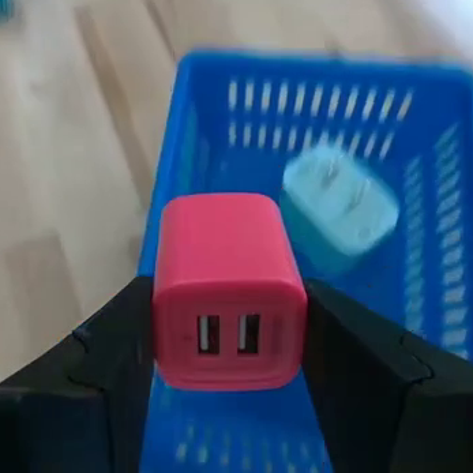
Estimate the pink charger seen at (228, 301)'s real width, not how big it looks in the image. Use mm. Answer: about 29 millimeters
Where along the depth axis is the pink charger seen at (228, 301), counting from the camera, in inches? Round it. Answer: about 3 inches
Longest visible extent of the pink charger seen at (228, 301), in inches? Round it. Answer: about 2 inches
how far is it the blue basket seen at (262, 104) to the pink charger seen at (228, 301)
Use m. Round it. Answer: about 0.13 meters
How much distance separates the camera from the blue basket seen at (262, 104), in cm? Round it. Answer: about 19 centimeters
